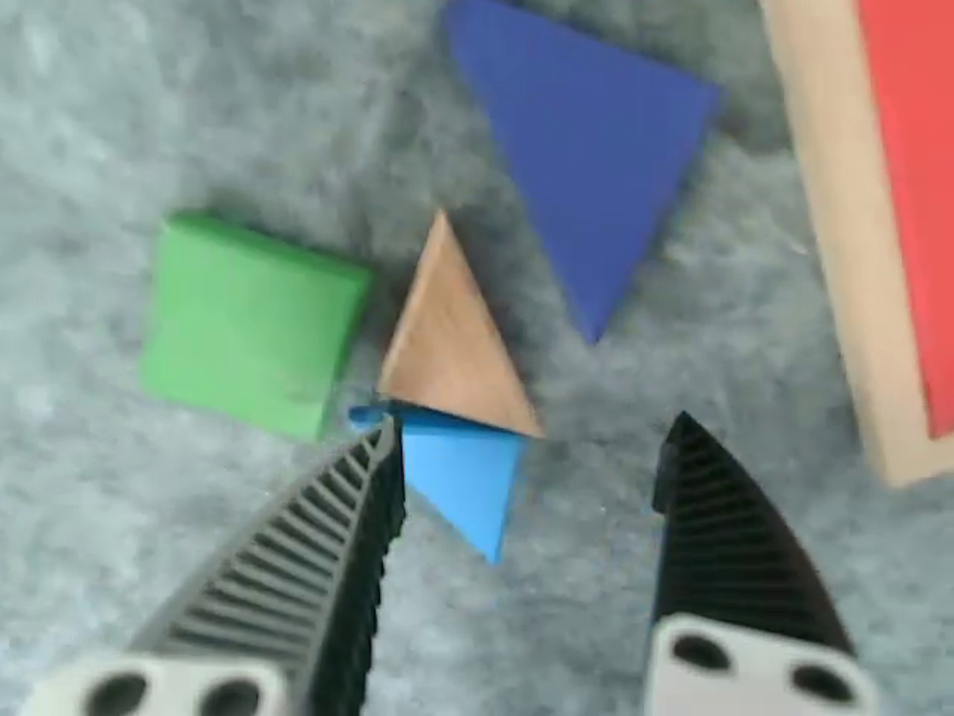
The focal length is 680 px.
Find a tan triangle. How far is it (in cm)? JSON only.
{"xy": [453, 336], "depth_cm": 11.1}
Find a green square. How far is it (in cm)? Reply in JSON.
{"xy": [245, 325], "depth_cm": 10.9}
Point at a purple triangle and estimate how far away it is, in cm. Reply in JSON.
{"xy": [589, 134], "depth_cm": 9.5}
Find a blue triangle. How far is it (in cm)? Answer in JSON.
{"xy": [455, 466], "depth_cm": 12.2}
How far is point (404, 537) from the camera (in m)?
0.143
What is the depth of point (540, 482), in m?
0.136
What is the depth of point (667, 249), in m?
0.112
